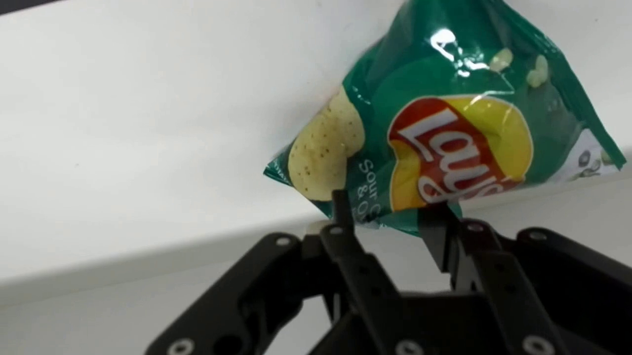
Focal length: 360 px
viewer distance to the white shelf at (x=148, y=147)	20.1 centimeters
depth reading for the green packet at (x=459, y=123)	12.2 centimeters
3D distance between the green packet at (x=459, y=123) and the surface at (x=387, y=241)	26.2 centimeters
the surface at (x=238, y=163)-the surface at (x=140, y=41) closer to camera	The surface at (x=140, y=41)
